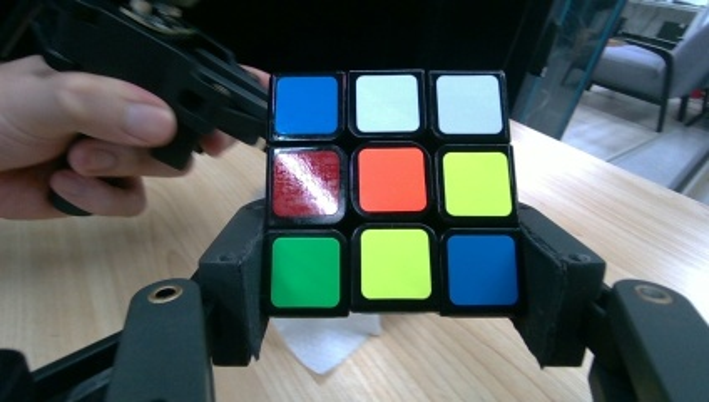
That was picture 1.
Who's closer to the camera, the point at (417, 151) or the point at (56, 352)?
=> point at (417, 151)
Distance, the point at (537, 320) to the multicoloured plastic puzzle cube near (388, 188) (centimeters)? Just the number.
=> 4.3
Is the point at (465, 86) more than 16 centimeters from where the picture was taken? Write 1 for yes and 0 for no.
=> 0
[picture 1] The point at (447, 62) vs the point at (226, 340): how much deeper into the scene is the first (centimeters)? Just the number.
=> 131.5
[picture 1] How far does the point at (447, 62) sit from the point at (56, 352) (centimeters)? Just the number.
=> 144.4
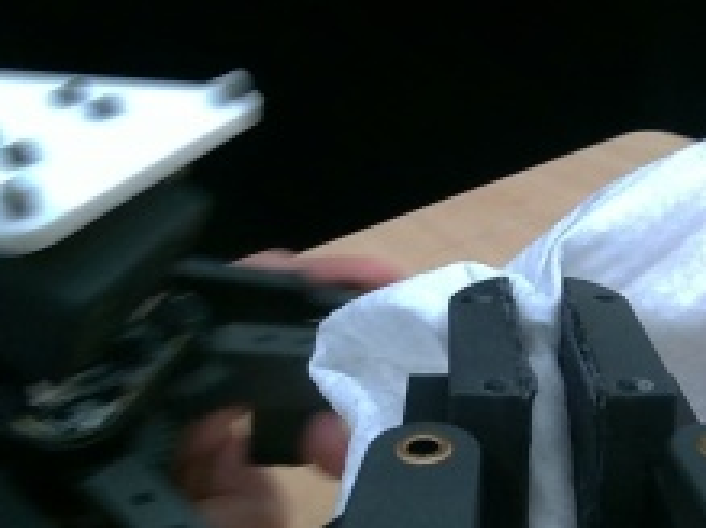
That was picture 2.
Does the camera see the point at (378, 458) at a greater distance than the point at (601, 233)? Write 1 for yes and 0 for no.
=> 0
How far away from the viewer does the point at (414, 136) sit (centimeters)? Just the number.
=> 120.1
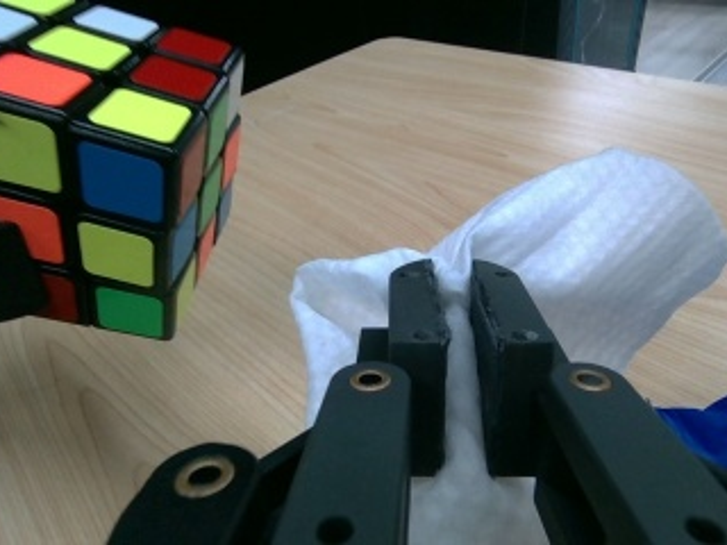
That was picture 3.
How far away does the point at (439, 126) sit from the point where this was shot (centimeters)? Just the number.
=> 39.4
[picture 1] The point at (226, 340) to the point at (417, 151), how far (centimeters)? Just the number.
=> 5.9
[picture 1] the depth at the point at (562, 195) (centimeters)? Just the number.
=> 35.7
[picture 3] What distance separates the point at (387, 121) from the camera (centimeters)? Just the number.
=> 41.7
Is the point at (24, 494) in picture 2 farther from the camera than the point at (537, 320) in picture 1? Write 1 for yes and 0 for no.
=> 1
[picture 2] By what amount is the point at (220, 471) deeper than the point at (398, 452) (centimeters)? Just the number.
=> 13.9
